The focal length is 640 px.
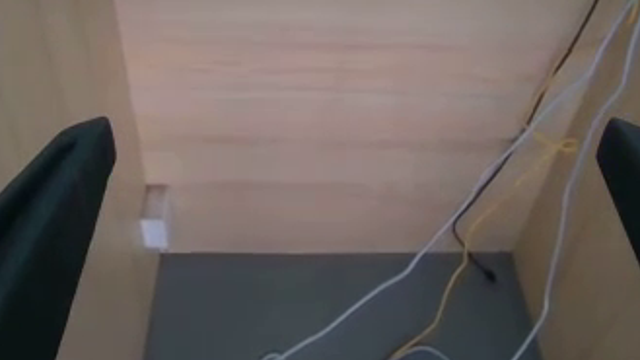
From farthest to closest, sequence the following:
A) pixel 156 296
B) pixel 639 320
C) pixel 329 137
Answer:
pixel 156 296 > pixel 329 137 > pixel 639 320

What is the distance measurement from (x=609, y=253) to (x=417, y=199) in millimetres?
357

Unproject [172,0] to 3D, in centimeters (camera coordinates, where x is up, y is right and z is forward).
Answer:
(24.9, -20.4, 90.2)

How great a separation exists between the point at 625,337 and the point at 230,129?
68.9cm

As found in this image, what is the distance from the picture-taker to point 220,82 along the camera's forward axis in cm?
101.2

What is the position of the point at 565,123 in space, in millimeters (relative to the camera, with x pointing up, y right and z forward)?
(96, 418, 1113)

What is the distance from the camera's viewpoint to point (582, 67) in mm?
1021

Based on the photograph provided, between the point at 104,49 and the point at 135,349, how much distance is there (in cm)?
52.0

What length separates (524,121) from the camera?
1.11 meters

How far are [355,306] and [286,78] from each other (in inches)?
19.35

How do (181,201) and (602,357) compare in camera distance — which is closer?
(602,357)

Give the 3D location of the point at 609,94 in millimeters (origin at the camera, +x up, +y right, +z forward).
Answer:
(132, 447, 1006)

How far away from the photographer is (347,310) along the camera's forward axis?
126.8cm

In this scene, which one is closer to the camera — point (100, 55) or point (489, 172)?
point (100, 55)

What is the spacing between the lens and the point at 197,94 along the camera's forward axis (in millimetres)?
1025

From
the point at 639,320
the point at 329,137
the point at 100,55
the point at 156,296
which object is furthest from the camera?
the point at 156,296

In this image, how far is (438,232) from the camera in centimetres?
131.7

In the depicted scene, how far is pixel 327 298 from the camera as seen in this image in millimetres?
1282

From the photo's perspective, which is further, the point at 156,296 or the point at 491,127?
the point at 156,296

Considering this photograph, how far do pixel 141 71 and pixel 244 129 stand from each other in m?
0.20

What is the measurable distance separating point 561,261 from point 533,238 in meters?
0.10

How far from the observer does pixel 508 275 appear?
4.412 ft

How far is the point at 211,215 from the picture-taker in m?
1.25
